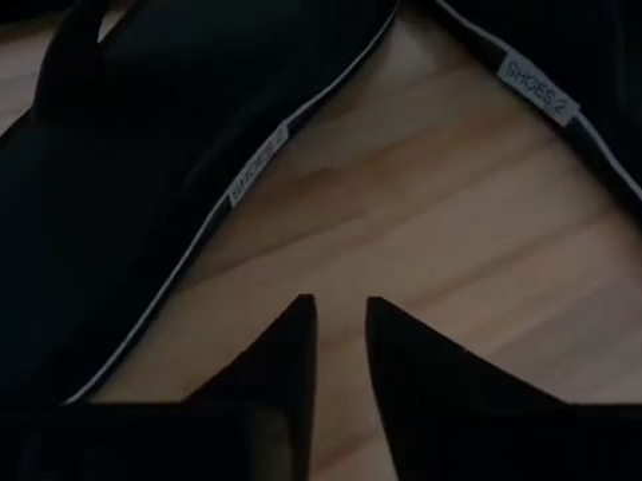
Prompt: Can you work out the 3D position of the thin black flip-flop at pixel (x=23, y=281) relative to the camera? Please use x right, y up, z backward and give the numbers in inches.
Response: [-3.3, -0.4, -5.1]

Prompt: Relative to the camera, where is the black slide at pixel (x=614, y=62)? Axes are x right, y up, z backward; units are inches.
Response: [4.9, 2.9, -6.7]

